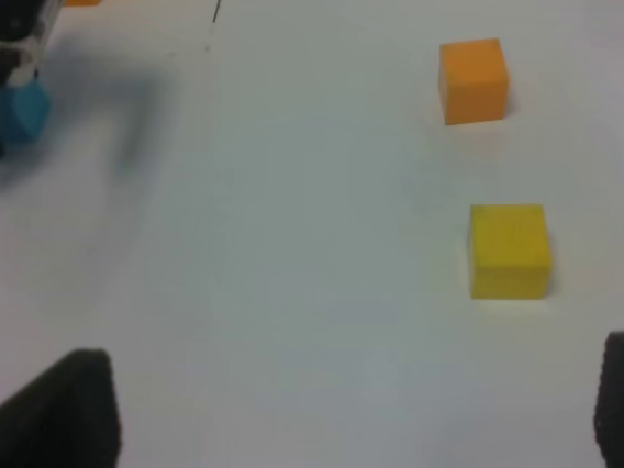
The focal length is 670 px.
If this photo were flipped left to right, which half would the orange block at 474,77 appear in, left or right? left
From the camera's view, the space between the orange block at 474,77 and the blue block at 17,117 lies on which side of the blue block at 17,117, right or left? right
Which side of the blue block at 17,117 would I tap, left or right as seen in the image, to move it closer to the yellow cube at 508,243? left
Suppose you trimmed away the left half of the picture. Would most of the yellow cube at 508,243 remain? yes
